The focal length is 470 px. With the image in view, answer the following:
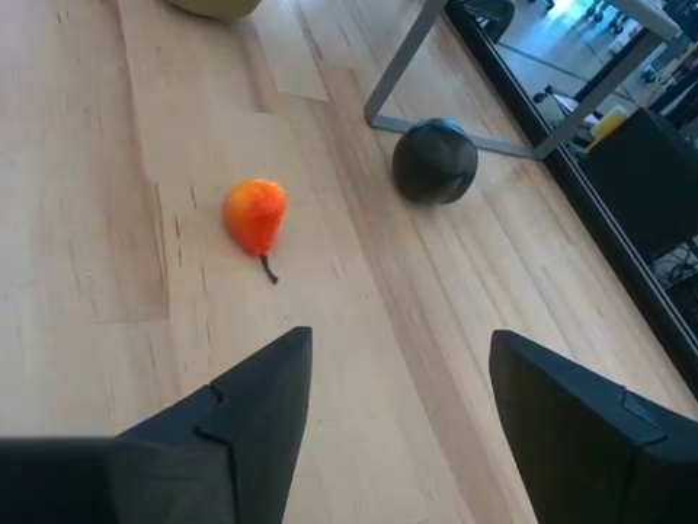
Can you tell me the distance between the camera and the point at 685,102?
99.07 inches

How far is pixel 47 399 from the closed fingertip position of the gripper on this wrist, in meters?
0.127

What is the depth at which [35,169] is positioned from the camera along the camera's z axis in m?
0.202

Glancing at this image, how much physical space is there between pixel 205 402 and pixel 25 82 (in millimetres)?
229

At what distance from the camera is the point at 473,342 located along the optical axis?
273 millimetres

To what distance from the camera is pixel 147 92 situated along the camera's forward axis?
0.259 meters

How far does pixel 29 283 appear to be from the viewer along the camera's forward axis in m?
0.176

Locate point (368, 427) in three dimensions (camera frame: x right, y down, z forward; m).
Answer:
(0.009, 0.074, 0.209)

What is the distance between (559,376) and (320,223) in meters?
0.200

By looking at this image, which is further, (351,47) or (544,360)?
(351,47)

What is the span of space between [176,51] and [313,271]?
165 mm

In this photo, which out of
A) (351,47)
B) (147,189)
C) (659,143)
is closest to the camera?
(147,189)

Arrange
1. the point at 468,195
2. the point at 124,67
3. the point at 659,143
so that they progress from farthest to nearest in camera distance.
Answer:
the point at 659,143 → the point at 468,195 → the point at 124,67

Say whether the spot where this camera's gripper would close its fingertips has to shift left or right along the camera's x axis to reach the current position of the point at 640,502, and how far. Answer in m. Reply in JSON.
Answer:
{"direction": "right", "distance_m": 0.021}

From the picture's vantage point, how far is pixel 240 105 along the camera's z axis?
0.291m

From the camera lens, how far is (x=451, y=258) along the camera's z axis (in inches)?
12.11

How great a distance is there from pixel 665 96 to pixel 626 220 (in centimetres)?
93.6

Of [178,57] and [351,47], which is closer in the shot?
[178,57]

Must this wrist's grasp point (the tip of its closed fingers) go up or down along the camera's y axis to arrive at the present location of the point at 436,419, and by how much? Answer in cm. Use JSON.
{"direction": "down", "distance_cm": 5.9}

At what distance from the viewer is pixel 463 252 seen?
0.318 metres

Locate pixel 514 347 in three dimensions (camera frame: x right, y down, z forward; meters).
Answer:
(0.033, 0.017, 0.091)

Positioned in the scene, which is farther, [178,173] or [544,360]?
[178,173]

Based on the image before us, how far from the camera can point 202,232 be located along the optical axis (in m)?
0.225

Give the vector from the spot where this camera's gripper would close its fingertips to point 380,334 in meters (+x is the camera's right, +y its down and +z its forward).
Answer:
(0.002, 0.018, 0.134)

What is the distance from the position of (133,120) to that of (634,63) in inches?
15.85

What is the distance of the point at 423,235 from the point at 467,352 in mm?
83

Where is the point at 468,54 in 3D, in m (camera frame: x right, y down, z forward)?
(0.140, -0.241, 0.542)
